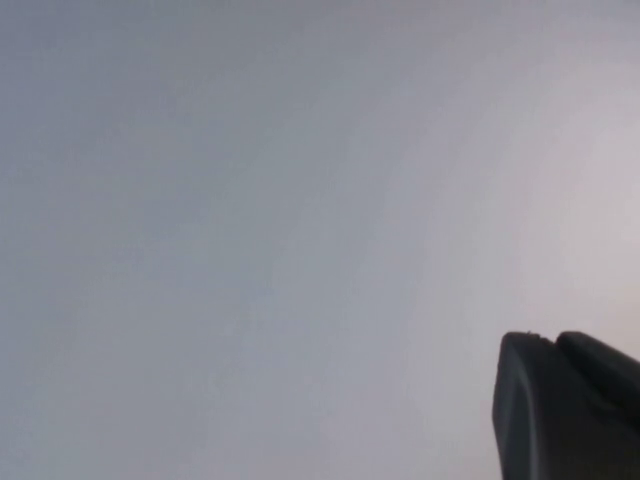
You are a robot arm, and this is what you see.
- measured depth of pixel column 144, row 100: 28.6 inches
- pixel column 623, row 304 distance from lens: 35.4 inches
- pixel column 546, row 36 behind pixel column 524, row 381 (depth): 30.3 inches
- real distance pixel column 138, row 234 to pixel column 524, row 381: 27.4 inches
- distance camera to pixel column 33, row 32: 27.0 inches
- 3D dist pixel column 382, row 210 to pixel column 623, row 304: 15.5 inches
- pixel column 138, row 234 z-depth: 29.1 inches
